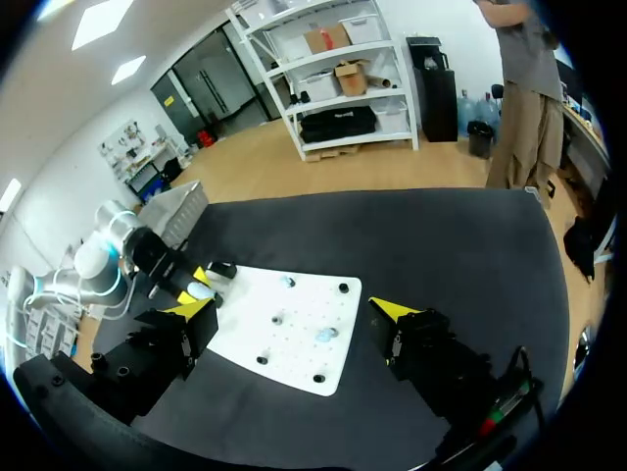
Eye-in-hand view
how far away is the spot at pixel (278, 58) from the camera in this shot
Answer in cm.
157.5 centimetres
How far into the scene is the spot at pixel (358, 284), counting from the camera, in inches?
10.3 inches
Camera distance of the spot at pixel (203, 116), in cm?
380.0 centimetres
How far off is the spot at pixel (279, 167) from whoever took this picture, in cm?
220.6 centimetres
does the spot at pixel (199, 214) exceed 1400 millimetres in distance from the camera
No
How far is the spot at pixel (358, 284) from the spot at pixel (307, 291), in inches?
2.8 inches
